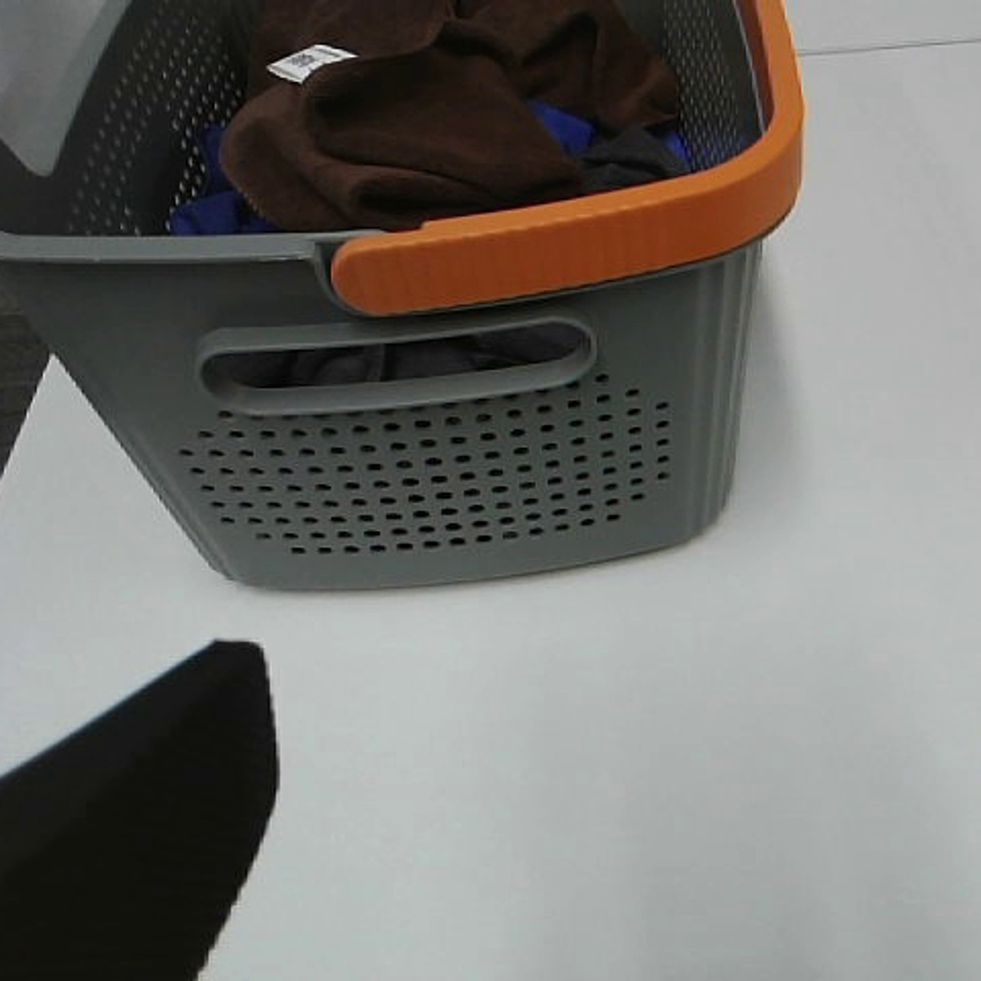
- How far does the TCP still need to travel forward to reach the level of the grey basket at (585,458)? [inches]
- 9.4in
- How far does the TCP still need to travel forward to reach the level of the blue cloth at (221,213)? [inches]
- 14.0in
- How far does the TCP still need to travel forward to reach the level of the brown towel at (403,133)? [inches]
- 12.9in
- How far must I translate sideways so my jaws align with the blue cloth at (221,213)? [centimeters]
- left: 17.8cm
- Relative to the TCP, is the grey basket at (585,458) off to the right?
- no
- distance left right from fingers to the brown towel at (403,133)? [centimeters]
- left: 9.0cm
